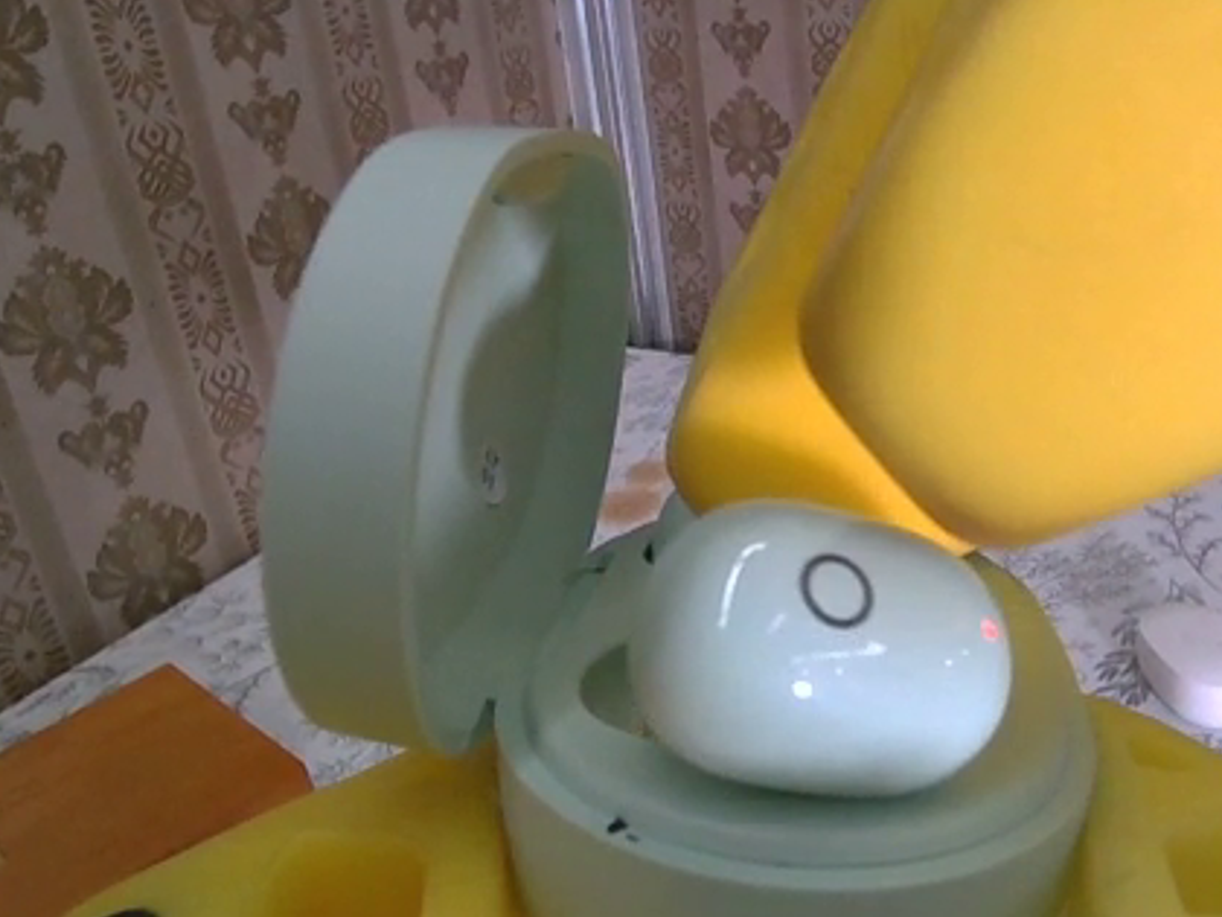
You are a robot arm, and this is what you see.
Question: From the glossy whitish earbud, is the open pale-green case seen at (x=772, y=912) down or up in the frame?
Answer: Down.

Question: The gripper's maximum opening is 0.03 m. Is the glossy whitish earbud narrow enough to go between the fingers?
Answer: Yes.

